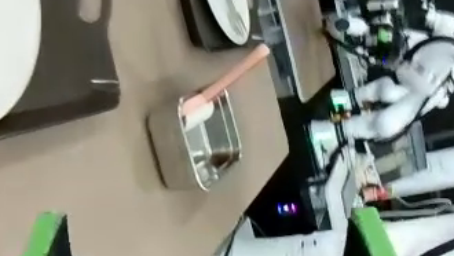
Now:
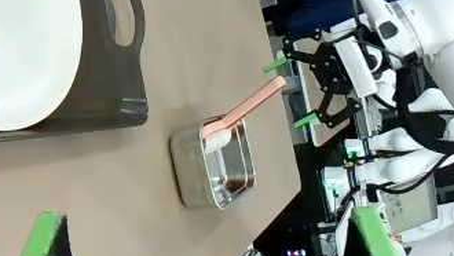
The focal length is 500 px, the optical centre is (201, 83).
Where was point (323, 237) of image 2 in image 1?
[313, 190]
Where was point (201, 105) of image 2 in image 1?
[180, 76]
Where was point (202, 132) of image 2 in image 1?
[182, 110]
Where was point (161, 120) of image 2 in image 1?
[136, 98]
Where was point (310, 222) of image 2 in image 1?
[299, 178]
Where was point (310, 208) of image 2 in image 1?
[298, 165]
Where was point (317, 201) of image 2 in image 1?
[305, 158]
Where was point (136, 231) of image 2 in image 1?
[116, 224]
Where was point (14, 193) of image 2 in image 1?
out of view
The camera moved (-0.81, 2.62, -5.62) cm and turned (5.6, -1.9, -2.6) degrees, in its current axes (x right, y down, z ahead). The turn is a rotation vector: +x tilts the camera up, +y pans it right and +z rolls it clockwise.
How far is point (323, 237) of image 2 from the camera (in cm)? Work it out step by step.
Same point in image 1: (313, 190)
Lens distortion: too large to triangulate
Estimated depth ≈ 212.2 cm
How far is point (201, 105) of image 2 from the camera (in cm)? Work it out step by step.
Same point in image 1: (180, 76)
Lens distortion: small
Corrected for the turn = (180, 76) rotated by (-5.6, 1.9, 2.6) degrees = (196, 124)
Parallax in y = 124 - 105 = 19 px
Pixels from centre = 124 - 83 = 41 px
Depth = (focal length * move down - pixels from centre * move ahead) / parallax = (500 * 2.62 - 41 * (-5.62)) / 19 = (1310 - (-230.42)) / 19 = 1540.42 / 19 = 81.1 cm
